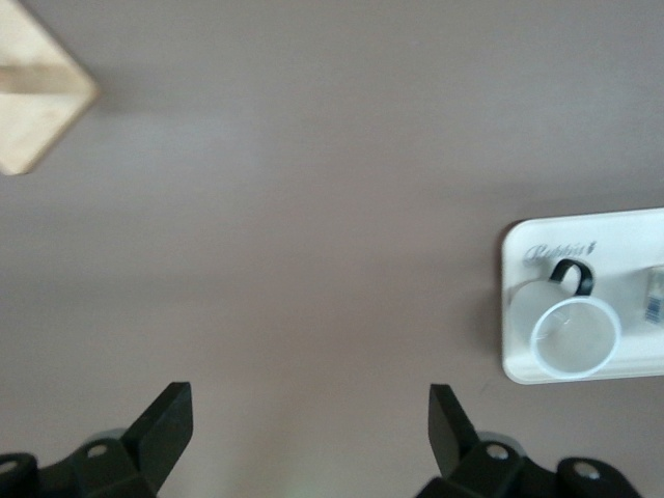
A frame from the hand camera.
Input: The cup seen at column 573, row 334 — depth, in m? Leave out the unit.
Output: 0.501
Input: How far is the tray seen at column 529, row 279 from me, looking through this camera, in m? Leave out the unit.
Output: 0.508
Input: How much further away from here is point column 309, row 355 than point column 421, row 109, in m? Leave out the unit.
Output: 0.078
